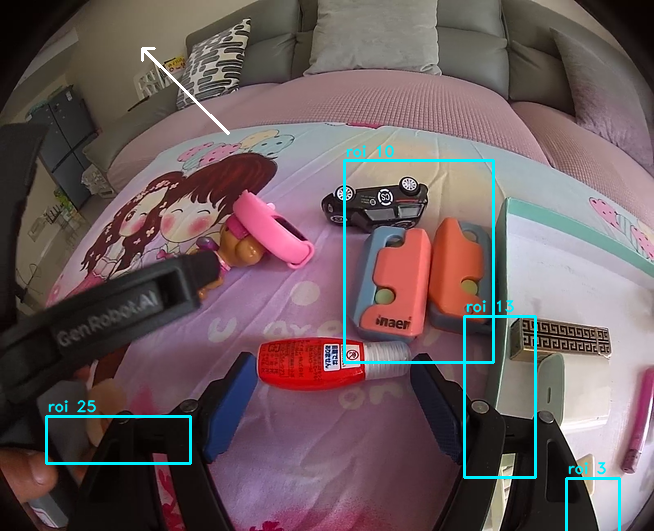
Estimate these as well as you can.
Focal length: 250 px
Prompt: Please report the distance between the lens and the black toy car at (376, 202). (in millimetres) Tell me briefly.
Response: 154 millimetres.

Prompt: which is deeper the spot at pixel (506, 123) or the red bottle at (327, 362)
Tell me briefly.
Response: Farther: the spot at pixel (506, 123)

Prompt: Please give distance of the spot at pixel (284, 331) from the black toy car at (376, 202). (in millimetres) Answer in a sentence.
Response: The distance is about 100 millimetres.

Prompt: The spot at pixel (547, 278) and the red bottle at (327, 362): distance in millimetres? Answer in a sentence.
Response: I get 157 millimetres.

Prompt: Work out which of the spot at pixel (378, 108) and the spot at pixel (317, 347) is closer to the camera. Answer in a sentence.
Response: The nearer one is the spot at pixel (317, 347).

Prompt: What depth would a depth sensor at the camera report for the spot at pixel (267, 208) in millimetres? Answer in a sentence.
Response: The camera is 147 millimetres from the spot at pixel (267, 208).

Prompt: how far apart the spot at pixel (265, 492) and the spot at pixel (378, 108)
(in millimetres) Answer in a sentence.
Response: It's about 478 millimetres.

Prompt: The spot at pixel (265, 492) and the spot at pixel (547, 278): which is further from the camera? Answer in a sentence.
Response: The spot at pixel (547, 278) is the more distant one.

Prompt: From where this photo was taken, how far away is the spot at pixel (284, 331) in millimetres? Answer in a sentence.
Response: I'd say 148 millimetres.

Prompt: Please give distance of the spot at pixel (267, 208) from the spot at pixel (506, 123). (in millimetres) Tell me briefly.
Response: Just about 448 millimetres.

